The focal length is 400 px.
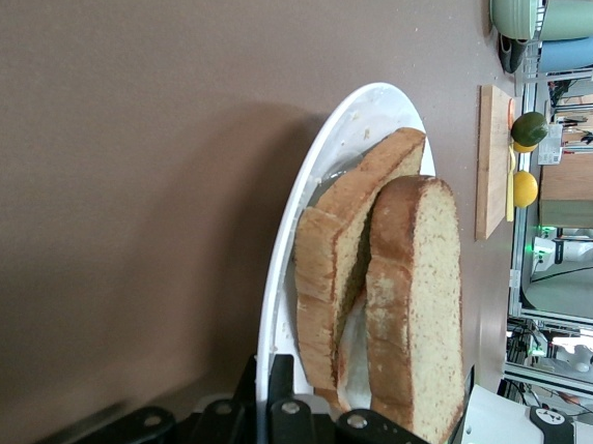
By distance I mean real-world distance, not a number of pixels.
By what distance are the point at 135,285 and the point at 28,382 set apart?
0.118ft

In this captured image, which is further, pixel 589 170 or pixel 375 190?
pixel 589 170

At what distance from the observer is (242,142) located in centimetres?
15.8

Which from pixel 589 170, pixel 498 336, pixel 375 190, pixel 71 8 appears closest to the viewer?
pixel 71 8

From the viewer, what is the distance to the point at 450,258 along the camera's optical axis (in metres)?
0.216

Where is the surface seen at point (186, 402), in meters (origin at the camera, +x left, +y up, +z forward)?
(0.039, -0.064, 0.141)

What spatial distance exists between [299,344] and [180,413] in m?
0.057

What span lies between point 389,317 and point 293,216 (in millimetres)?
57

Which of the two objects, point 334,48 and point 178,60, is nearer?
point 178,60

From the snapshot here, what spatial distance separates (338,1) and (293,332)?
175mm

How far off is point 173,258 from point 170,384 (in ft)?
0.142

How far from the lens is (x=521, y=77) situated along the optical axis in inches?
37.52

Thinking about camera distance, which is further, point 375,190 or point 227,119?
point 375,190

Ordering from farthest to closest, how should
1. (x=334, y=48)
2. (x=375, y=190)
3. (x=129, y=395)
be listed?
1. (x=334, y=48)
2. (x=375, y=190)
3. (x=129, y=395)

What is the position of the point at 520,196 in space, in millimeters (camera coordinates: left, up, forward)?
(-505, 58, 903)

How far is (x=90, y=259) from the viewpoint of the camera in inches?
4.29

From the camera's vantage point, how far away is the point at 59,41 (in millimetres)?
99

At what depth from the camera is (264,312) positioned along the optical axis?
0.127m

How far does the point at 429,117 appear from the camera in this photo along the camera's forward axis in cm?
37.8

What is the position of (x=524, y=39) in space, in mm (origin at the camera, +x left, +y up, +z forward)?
(-375, 301, 661)

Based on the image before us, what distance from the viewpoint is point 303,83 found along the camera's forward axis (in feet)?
0.631

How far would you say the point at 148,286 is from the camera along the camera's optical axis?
12.5cm

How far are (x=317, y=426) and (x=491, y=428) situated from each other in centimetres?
60.0
